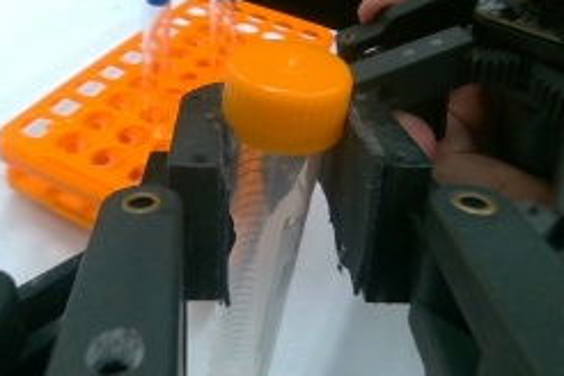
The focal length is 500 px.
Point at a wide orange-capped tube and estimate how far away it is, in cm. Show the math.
Location: (287, 79)
Edge pixels: (225, 85), (347, 110)
Span in pixels = sqrt((347 - 225)^2 + (110 - 85)^2) = 125 px
True span ≈ 2.2 cm
Distance from the camera = focal length * true span / span in pixels = 500 * 2.2 / 125 = 8.8 cm
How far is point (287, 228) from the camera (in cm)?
9.6
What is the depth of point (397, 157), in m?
0.078
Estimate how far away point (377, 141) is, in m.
0.082
